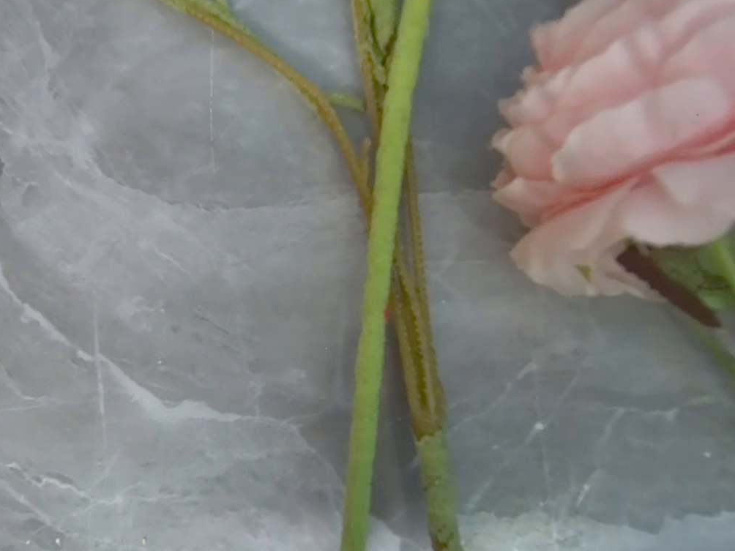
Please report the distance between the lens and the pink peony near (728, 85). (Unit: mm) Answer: About 85 mm
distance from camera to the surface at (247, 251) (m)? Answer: About 0.134 m
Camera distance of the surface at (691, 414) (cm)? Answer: About 13.5 cm
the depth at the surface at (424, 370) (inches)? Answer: About 5.1 in
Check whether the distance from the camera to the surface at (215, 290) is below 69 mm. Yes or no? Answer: No
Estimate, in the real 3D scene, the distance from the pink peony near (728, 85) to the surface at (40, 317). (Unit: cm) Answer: About 15.7 cm
